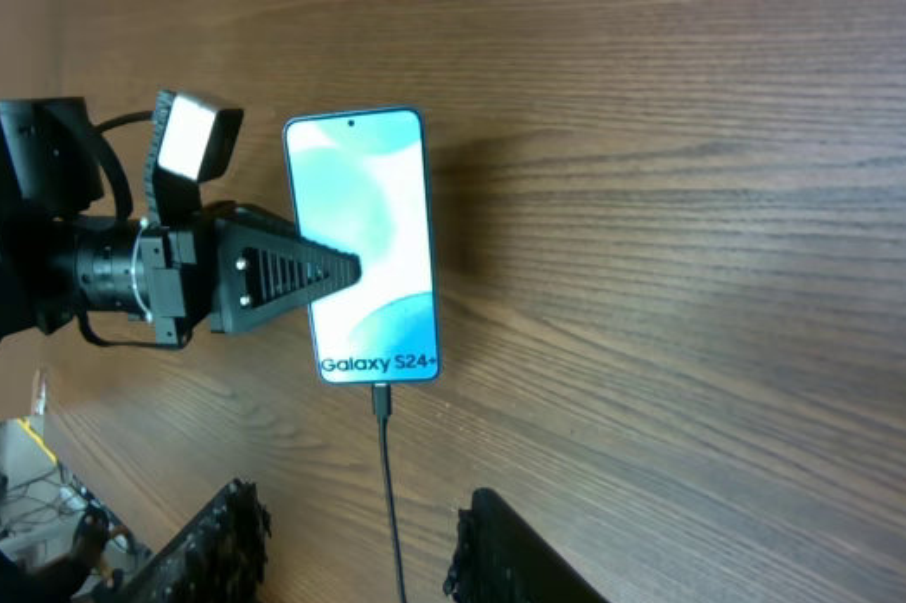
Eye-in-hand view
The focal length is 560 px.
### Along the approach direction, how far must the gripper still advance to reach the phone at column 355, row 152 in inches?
9.2 inches

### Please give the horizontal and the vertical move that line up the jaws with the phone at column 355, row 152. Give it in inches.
Left by 0.4 inches, then up by 0.9 inches

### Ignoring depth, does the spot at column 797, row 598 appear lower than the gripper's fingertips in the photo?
Yes

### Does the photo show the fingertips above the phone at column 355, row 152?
No

